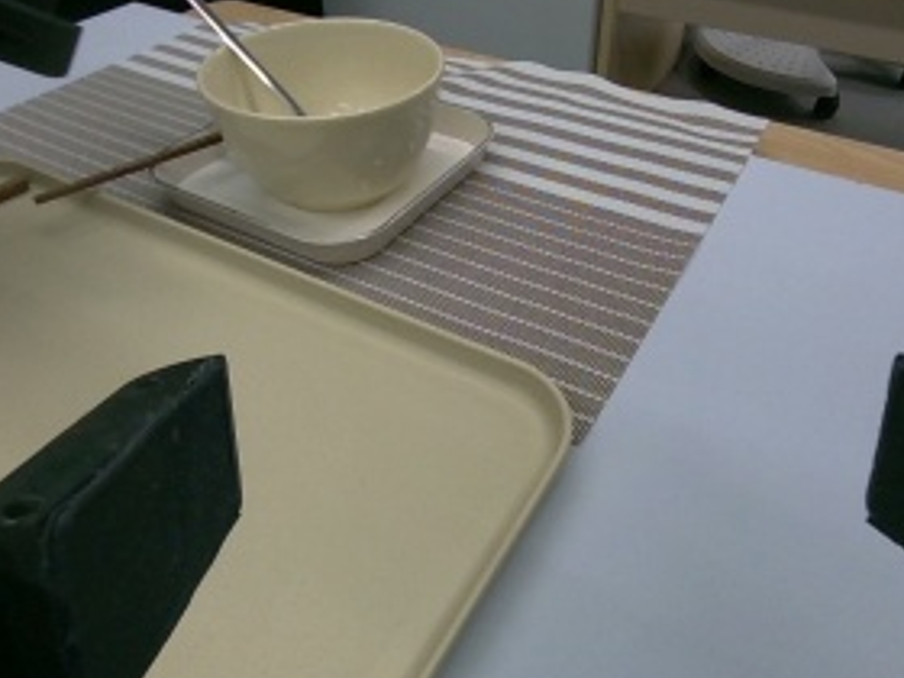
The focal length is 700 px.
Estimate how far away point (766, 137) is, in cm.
43.7
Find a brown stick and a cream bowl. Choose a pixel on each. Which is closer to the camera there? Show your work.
Brown stick: at (8, 188), depth ≈ 37.5 cm
Cream bowl: at (330, 156), depth ≈ 32.5 cm
Depths: 32.5 < 37.5
Answer: cream bowl
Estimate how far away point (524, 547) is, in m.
0.231
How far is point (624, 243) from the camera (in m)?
0.353
